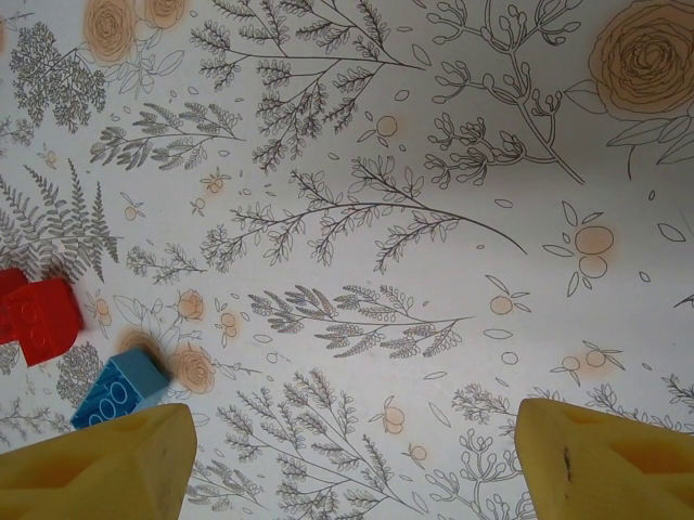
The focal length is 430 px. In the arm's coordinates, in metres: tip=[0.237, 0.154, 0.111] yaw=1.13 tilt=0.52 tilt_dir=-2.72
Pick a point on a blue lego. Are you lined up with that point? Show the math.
Blue lego: at (131, 385)
Spot straight below the gripper: (443, 316)
Error right in the picture ≈ -0.164 m
Error up in the picture ≈ -0.046 m
Picture right, in the arm's axes = (cos(yaw), sin(yaw)) = (cos(1.13), sin(1.13)) = (0.427, 0.904)
Picture up, in the arm's axes = (-sin(yaw), cos(yaw)) = (-0.904, 0.427)
Move = error right × picture right + error up × picture up = -0.164 × (0.427, 0.904) + (-0.046) × (-0.904, 0.427) = (-0.028, -0.168) m
Goal = tip + move = (0.237, 0.154) + (-0.028, -0.168) = (0.209, -0.014) m
Distance to move = √((-0.028)² + (-0.168)²) = 0.170 m
Lined up (within 0.02 m)? 0.170 ≥ 0.02, so no
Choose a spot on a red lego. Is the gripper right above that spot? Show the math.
Red lego: at (39, 313)
Spot straight below the gripper: (443, 316)
Error right in the picture ≈ -0.238 m
Error up in the picture ≈ -0.012 m
Picture right, in the arm's axes = (cos(yaw), sin(yaw)) = (cos(1.13), sin(1.13)) = (0.427, 0.904)
Picture up, in the arm's axes = (-sin(yaw), cos(yaw)) = (-0.904, 0.427)
Move = error right × picture right + error up × picture up = -0.238 × (0.427, 0.904) + (-0.012) × (-0.904, 0.427) = (-0.091, -0.220) m
Goal = tip + move = (0.237, 0.154) + (-0.091, -0.220) = (0.146, -0.066) m
Distance to move = √((-0.091)² + (-0.220)²) = 0.238 m
Lined up (within 0.02 m)? 0.238 ≥ 0.02, so no
